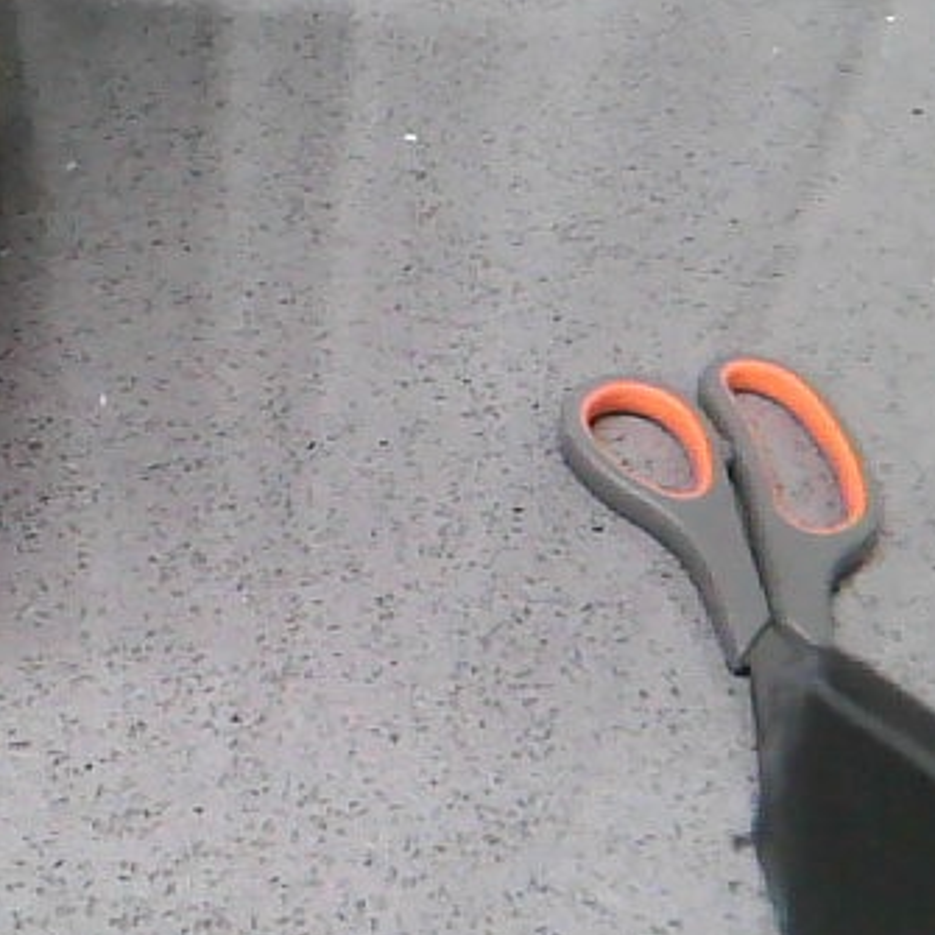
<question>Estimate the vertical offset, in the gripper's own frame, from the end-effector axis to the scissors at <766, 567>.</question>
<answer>For the arm to point straight at the scissors at <766, 567>, its up/down shift in gripper coordinates is 3.6 inches down.</answer>
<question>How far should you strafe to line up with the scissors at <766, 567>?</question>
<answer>The horizontal offset in the image from the tool tip to the scissors at <766, 567> is 4.8 inches right.</answer>
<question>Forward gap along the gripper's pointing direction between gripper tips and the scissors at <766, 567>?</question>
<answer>Along the gripper's pointing direction, the scissors at <766, 567> lie ahead of the fingertips by 7.5 inches.</answer>
